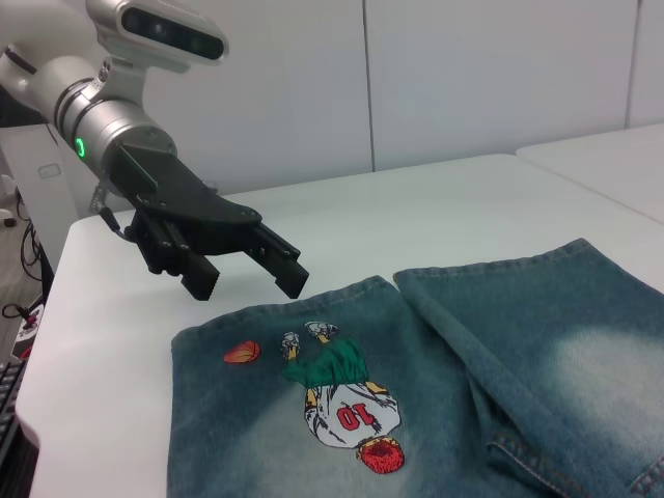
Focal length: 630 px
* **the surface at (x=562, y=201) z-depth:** 0.712 metres
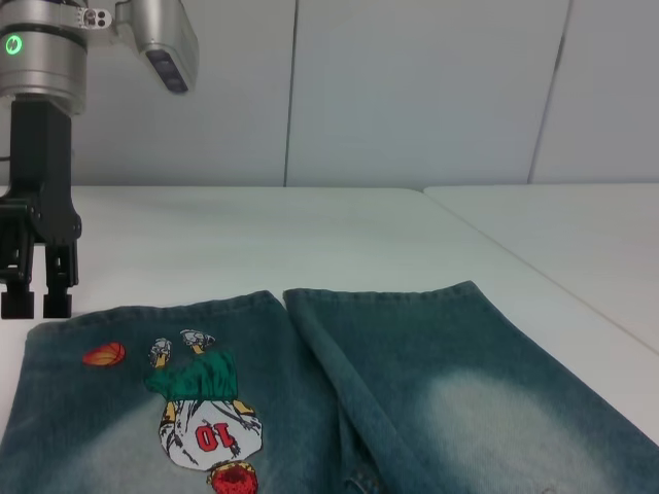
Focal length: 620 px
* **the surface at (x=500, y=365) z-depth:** 0.476 metres
